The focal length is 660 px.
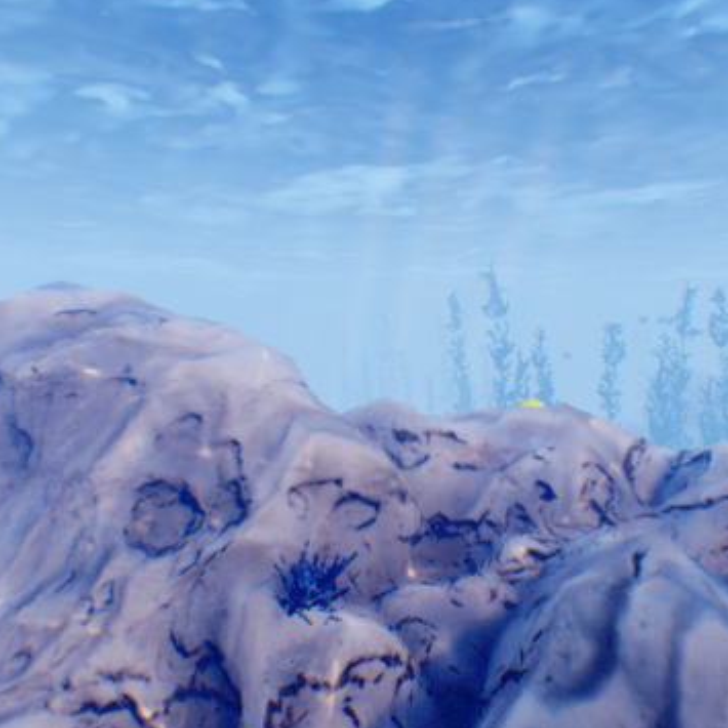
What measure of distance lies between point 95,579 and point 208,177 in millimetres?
26410

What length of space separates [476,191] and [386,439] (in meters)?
25.5

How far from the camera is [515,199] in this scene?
31.1 m

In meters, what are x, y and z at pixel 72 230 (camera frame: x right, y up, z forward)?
(-18.04, 8.49, 43.82)

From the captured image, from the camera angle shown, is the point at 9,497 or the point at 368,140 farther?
the point at 368,140

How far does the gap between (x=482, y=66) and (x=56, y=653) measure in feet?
54.2

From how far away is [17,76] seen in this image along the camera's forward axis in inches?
775

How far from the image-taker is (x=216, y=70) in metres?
18.4

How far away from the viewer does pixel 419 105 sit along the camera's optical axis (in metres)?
20.0

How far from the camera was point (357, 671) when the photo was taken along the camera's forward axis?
4579 millimetres

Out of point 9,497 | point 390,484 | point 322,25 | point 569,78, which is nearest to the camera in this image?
point 390,484

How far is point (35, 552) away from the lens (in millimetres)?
5974

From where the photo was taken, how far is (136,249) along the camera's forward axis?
50.5m

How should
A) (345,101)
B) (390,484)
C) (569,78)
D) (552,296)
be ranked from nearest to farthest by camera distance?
(390,484) < (569,78) < (345,101) < (552,296)

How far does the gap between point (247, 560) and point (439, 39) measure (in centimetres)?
1455

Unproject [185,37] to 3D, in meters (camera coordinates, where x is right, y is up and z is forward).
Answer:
(-4.28, 8.05, 16.61)

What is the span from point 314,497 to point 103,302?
3.90m

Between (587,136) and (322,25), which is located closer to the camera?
(322,25)

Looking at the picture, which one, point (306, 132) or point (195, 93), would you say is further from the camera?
point (306, 132)

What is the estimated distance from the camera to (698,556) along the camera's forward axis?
16.2ft

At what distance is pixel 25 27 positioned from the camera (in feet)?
54.7

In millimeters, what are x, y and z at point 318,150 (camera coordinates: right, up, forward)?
(-1557, 8096, 25011)

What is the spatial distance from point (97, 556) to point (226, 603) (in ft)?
4.60
